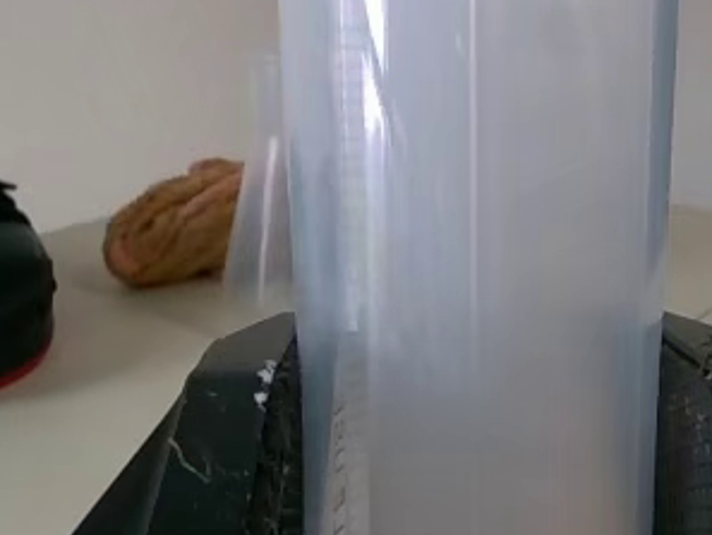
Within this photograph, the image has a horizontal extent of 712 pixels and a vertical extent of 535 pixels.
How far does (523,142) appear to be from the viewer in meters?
0.079

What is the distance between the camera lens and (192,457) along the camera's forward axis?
72 mm

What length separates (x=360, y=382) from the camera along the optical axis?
0.086 metres

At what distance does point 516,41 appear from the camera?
0.254ft

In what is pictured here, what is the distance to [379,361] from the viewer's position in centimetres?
8.5

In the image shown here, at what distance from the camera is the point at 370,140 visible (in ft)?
0.270

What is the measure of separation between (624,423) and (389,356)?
0.074 ft

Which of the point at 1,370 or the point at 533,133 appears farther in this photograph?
the point at 1,370

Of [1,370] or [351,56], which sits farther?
[1,370]

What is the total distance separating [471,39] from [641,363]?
0.110 feet

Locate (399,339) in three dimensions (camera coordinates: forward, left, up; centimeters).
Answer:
(8.4, -0.4, -0.6)

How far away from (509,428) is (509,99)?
0.028 metres

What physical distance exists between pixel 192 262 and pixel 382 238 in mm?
431

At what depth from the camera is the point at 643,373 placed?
0.086m

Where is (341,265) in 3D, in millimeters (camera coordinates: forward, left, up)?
(86, 1, 0)

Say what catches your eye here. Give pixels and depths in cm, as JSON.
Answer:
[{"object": "syringe barrel", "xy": [475, 286], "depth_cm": 8.1}]

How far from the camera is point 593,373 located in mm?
83
